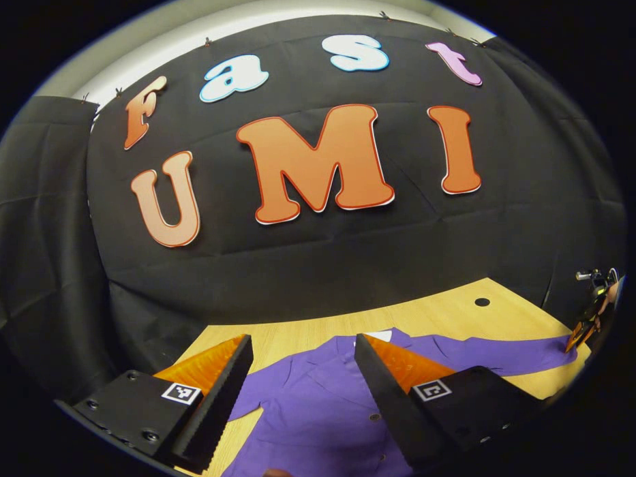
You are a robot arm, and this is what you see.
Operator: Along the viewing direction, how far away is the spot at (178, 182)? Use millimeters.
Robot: 579
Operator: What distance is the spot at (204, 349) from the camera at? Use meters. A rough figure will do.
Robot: 0.59
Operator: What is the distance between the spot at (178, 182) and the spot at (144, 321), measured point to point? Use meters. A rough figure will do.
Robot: 0.75
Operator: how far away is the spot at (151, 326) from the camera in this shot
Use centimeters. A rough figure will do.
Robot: 72
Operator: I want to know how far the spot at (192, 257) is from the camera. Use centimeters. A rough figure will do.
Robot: 67
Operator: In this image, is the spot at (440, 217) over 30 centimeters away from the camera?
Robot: yes
